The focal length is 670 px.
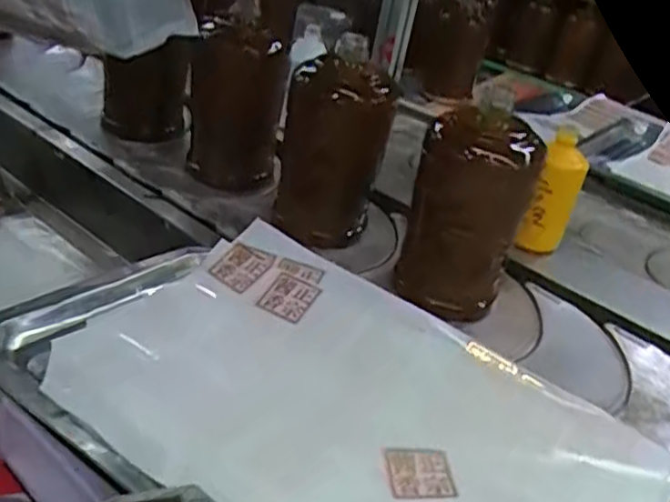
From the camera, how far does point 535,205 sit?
0.614 m

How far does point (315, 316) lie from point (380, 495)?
0.460ft

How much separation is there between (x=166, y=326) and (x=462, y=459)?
0.193 meters

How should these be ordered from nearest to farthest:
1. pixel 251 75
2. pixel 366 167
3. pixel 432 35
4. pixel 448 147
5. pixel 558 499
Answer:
pixel 558 499, pixel 448 147, pixel 366 167, pixel 251 75, pixel 432 35

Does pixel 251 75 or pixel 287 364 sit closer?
pixel 287 364

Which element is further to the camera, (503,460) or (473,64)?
(473,64)

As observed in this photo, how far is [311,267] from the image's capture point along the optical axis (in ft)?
1.568

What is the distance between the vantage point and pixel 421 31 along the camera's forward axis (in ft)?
3.594

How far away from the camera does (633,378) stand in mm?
521

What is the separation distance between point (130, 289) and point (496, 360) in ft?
0.779

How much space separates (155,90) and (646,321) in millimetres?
503

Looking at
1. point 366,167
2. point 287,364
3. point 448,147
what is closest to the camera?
point 287,364

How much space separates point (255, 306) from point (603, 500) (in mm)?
240

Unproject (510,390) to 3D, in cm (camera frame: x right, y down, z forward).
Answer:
(10.8, 8.6, 41.3)

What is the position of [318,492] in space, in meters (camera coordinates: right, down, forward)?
(-0.009, 0.123, 0.343)

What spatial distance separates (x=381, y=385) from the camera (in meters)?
0.409

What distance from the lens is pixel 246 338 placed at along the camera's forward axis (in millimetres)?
423

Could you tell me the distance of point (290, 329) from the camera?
1.461 feet

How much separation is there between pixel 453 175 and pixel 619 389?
0.207 meters

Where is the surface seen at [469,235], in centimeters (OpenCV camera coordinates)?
(10.2, -1.2, 50.8)

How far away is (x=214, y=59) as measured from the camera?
62.3 centimetres

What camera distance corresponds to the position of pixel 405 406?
39.4cm
